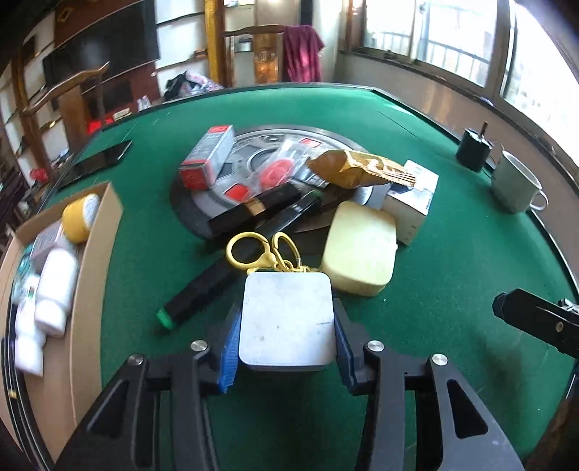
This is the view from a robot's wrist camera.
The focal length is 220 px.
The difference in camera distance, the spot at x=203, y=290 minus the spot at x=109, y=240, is -2.7 cm.
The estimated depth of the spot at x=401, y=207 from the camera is 14.1 cm.
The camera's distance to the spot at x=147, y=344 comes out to 10.9 cm.
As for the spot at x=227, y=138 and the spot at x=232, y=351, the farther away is the spot at x=227, y=138.
